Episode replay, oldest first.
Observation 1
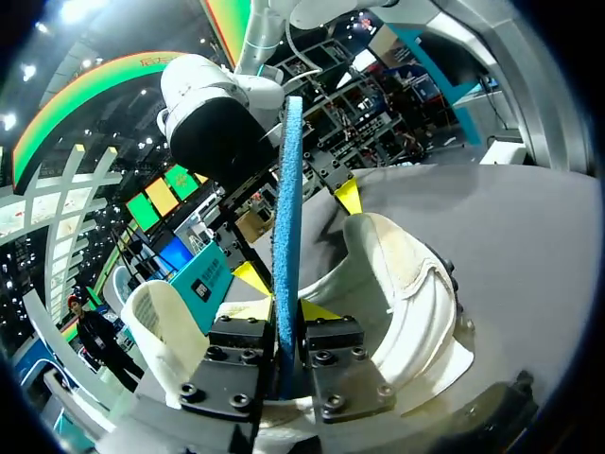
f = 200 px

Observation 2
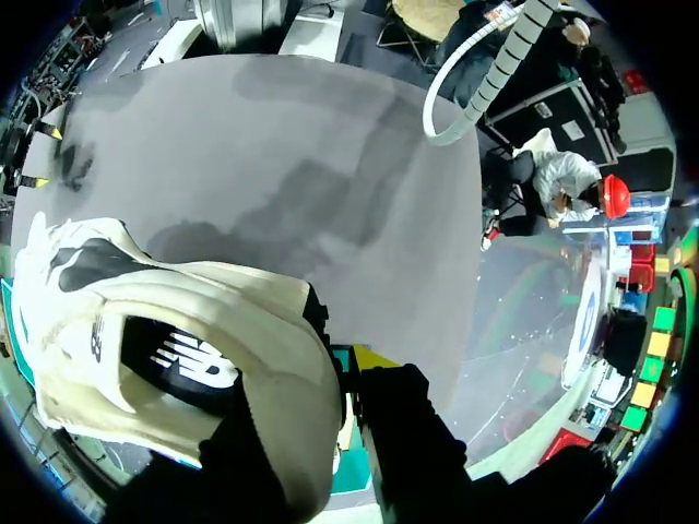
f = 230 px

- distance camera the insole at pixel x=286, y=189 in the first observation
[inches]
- 3.0in
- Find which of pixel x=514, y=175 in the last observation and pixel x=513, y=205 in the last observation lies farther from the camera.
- pixel x=513, y=205 in the last observation
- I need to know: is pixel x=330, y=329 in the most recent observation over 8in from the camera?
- yes
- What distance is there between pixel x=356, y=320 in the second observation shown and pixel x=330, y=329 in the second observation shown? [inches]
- 2.0in
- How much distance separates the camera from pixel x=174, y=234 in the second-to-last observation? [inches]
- 223.9in
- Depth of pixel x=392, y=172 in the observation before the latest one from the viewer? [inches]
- 18.4in
